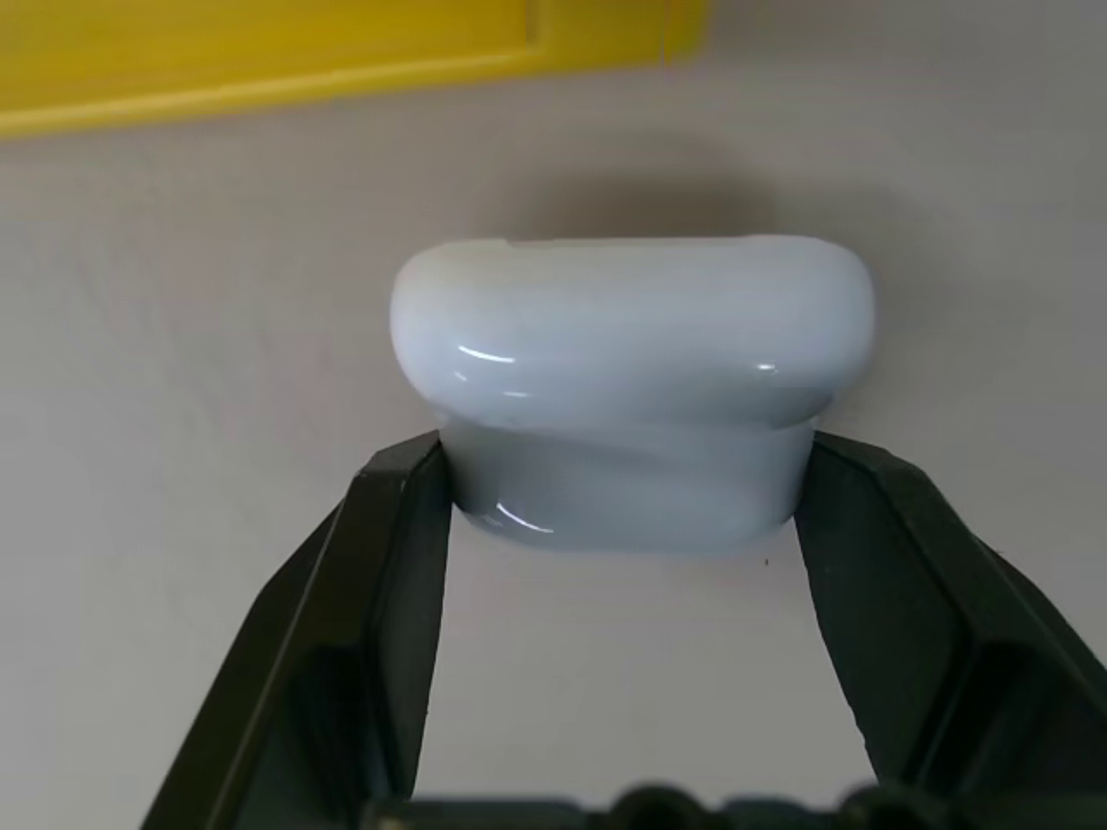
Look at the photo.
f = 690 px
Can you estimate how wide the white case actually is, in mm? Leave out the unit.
47
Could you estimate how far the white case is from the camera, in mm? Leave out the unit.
77
